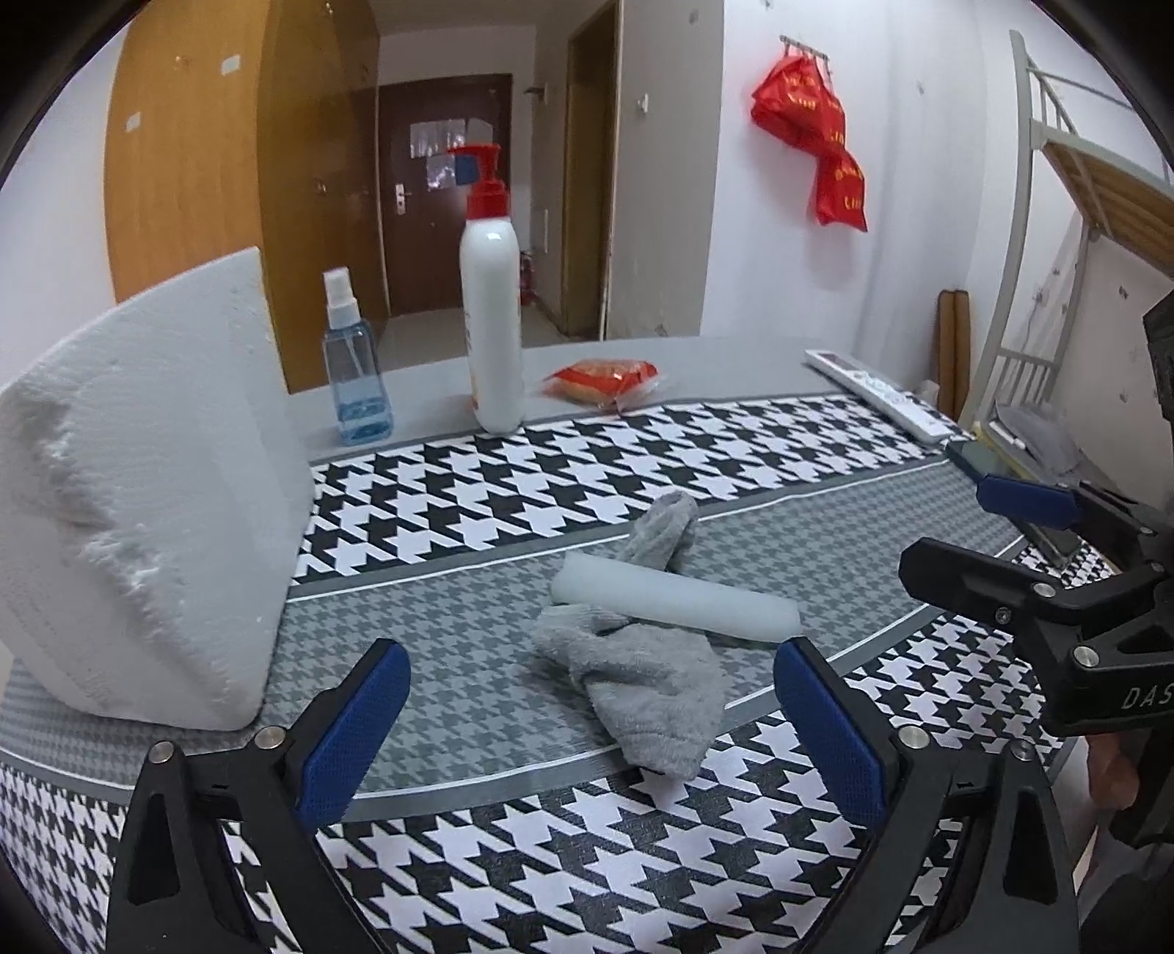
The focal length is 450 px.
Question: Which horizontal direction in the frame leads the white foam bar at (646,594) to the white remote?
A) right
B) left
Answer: A) right

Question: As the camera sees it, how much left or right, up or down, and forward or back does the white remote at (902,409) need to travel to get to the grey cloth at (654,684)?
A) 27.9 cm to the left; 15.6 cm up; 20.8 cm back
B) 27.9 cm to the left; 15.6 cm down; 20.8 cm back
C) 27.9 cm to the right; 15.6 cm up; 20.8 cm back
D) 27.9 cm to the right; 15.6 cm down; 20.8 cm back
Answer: B) 27.9 cm to the left; 15.6 cm down; 20.8 cm back

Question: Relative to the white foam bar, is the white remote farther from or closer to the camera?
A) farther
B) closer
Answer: A) farther

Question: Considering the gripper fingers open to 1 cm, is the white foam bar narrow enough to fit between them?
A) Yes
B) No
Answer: B) No

